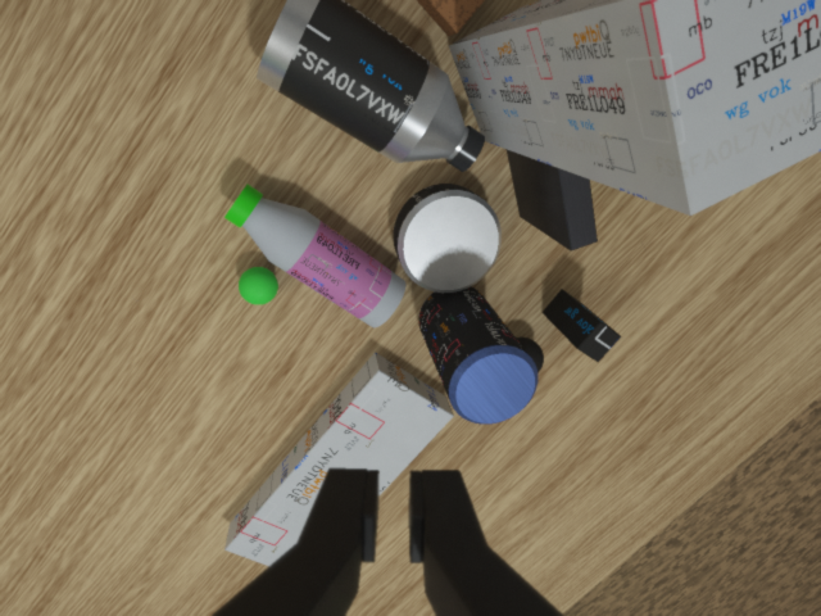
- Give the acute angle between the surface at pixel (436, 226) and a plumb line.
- About 90°
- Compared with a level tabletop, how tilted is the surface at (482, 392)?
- About 0°
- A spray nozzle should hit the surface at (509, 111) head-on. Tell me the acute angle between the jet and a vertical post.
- About 90°
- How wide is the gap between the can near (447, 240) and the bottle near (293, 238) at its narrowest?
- About 0.6 centimetres
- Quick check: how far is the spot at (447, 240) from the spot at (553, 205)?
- About 8.5 centimetres
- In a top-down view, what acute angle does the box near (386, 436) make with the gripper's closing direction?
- About 52°
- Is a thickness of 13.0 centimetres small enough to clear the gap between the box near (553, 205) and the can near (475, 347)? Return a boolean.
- False
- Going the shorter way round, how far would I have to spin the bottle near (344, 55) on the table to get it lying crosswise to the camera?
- About 31°
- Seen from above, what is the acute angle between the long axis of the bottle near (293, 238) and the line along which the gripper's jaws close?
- About 38°
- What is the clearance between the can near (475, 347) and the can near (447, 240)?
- About 0.5 centimetres
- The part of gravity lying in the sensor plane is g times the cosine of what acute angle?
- About 63°
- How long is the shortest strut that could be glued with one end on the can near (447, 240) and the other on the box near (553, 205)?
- About 2.6 centimetres
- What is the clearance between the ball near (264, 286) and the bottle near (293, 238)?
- About 1.2 centimetres
